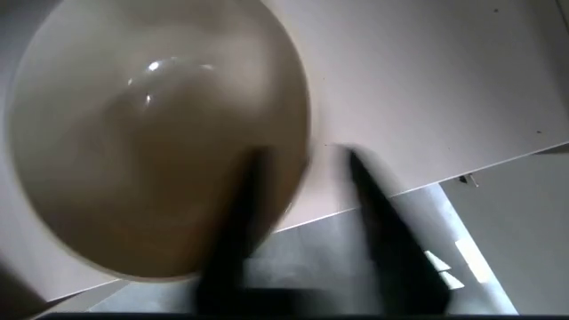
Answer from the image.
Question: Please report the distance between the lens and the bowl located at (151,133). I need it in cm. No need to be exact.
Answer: 17 cm.

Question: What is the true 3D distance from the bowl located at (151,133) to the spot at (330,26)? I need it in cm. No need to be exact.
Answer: 13 cm.

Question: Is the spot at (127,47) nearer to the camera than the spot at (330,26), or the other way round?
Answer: The spot at (127,47).

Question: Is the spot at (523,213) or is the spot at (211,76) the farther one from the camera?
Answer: The spot at (523,213).

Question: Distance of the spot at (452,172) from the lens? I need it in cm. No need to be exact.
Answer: 17 cm.

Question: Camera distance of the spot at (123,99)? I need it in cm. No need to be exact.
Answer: 16 cm.

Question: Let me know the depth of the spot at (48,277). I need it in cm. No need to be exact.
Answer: 22 cm.

